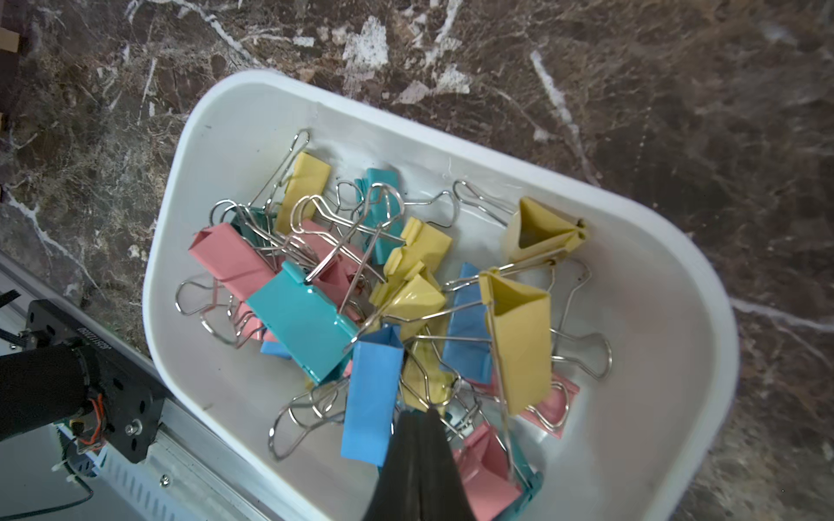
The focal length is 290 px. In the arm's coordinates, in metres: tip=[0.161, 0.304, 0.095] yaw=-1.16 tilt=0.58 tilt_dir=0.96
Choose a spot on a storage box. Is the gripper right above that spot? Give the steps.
Storage box: at (234, 117)
Spot straight below the gripper: (448, 375)
Gap right in the image ~ -0.110 m
Gap up in the image ~ 0.122 m
Image right, in the arm's axes = (cos(yaw), sin(yaw)) = (cos(-1.16), sin(-1.16)) = (0.399, -0.917)
Image up, in the arm's axes = (-sin(yaw), cos(yaw)) = (0.917, 0.399)
Move = gap right * image right + gap up * image up = -0.110 * (0.399, -0.917) + 0.122 * (0.917, 0.399) = (0.068, 0.150) m
New position = tip + move = (0.161, 0.304) + (0.068, 0.150) = (0.229, 0.454) m
Distance to move = sqrt(0.068**2 + 0.150**2) = 0.165 m
Lined up (within 0.02 m)? 0.165 >= 0.02, so no
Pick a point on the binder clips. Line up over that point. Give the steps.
Binder clips: at (297, 320)
Spot straight below the gripper: (448, 375)
Gap right in the image ~ -0.061 m
Gap up in the image ~ 0.027 m
Image right, in the arm's axes = (cos(yaw), sin(yaw)) = (cos(-1.16), sin(-1.16)) = (0.399, -0.917)
Image up, in the arm's axes = (-sin(yaw), cos(yaw)) = (0.917, 0.399)
Move = gap right * image right + gap up * image up = -0.061 * (0.399, -0.917) + 0.027 * (0.917, 0.399) = (0.000, 0.067) m
New position = tip + move = (0.161, 0.304) + (0.000, 0.067) = (0.161, 0.371) m
Distance to move = sqrt(0.000**2 + 0.067**2) = 0.067 m
Already lined up (within 0.02 m)? 0.067 >= 0.02, so no
